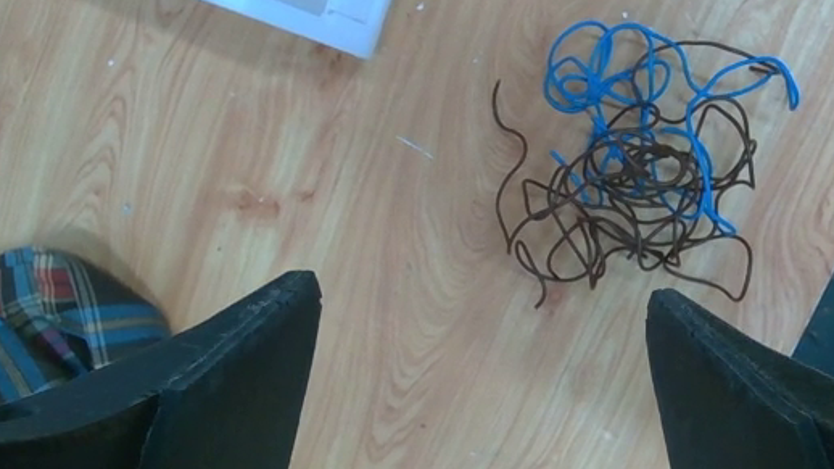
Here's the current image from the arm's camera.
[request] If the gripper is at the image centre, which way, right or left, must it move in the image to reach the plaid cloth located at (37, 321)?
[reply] left
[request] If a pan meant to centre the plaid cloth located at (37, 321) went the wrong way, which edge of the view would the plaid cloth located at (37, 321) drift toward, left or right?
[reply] left
